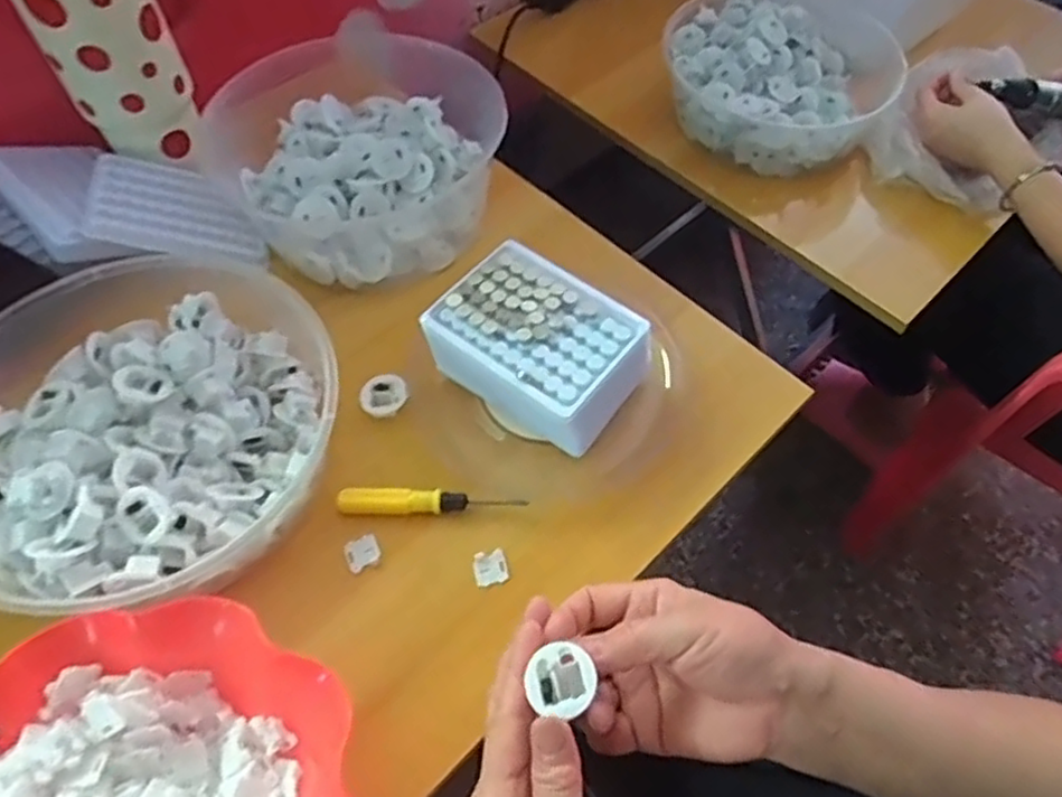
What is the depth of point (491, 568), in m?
0.474
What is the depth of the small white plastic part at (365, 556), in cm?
47.6
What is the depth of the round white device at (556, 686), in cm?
34.7
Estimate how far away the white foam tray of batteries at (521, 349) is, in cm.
53.2
